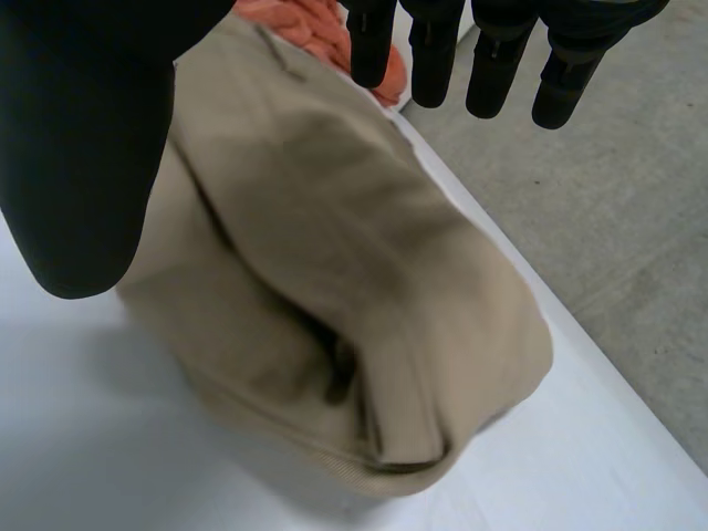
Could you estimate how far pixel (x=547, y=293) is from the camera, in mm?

around 668 mm

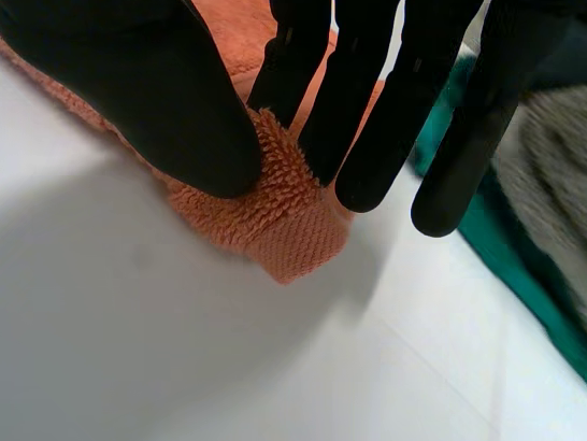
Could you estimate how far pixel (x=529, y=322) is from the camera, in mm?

around 214 mm

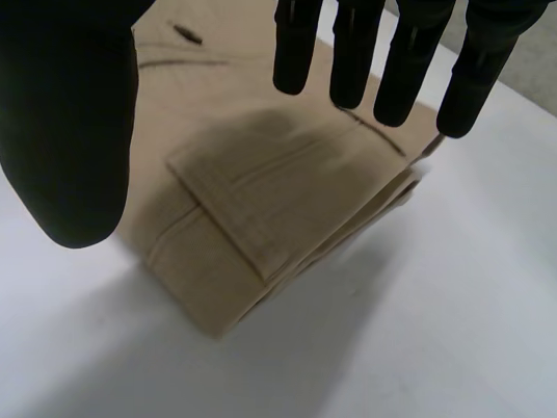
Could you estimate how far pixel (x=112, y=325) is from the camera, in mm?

around 141 mm

